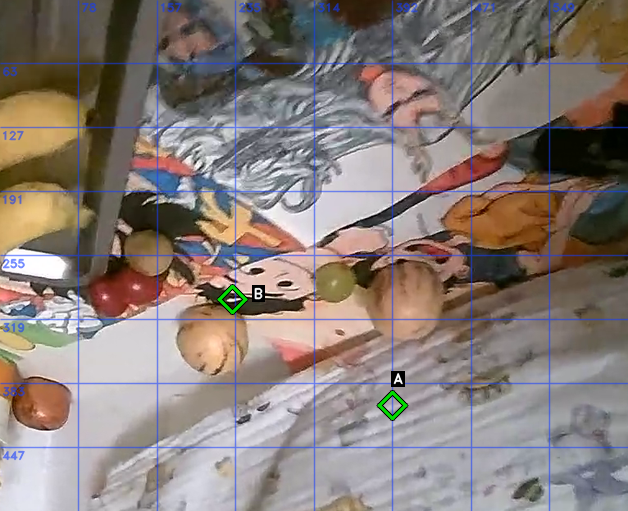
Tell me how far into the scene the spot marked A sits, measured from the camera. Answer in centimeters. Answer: about 41.3 cm
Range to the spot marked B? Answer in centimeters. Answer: about 45.6 cm
